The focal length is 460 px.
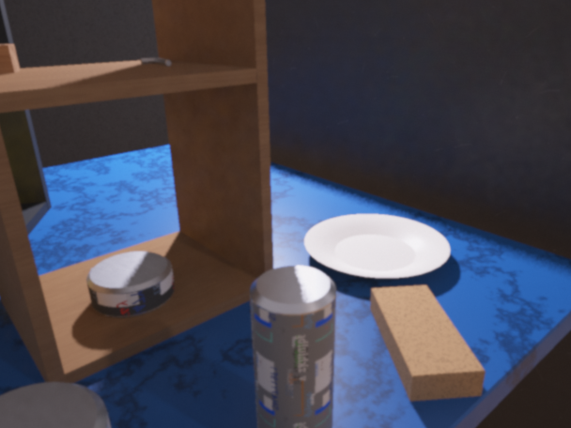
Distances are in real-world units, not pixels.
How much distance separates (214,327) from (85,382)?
12.5 cm

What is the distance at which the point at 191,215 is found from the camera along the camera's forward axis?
61.1 centimetres

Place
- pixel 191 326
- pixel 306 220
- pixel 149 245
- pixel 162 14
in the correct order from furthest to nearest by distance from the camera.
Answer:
pixel 306 220, pixel 149 245, pixel 162 14, pixel 191 326

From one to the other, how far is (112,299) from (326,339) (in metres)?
0.26

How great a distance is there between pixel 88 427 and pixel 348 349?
0.862ft

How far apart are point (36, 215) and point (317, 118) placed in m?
0.55

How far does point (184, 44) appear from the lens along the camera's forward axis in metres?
0.51

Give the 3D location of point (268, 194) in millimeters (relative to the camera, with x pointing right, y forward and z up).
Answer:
(-18, 480, 20)

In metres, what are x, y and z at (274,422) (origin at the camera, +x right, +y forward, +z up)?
(-0.007, 0.294, -0.134)

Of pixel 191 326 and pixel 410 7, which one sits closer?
pixel 191 326

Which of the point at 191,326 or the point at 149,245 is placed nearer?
the point at 191,326

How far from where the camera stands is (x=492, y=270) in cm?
55.5

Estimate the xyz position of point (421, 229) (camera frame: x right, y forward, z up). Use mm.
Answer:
(186, 632, -21)

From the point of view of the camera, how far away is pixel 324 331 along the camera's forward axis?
0.891 feet

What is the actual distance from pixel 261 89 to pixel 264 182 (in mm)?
92

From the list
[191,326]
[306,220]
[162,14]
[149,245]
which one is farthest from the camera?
[306,220]

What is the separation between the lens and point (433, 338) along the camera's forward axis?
1.307 feet

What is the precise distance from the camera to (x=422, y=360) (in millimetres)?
372

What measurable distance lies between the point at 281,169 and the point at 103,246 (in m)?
0.42

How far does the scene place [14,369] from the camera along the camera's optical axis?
0.41 m

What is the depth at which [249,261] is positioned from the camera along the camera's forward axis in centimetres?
52.8

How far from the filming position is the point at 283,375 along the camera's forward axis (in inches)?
10.88
